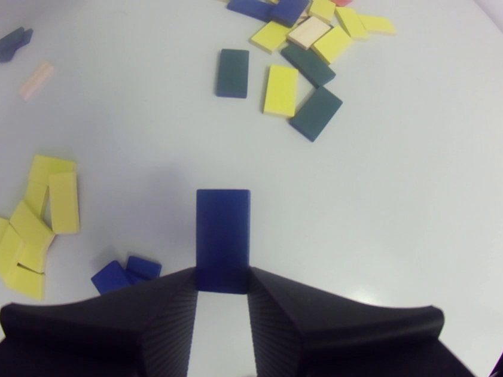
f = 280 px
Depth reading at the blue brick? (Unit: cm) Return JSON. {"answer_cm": 12.2}
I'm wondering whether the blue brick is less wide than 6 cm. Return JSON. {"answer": true}
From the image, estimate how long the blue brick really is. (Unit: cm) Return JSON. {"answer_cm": 4.7}
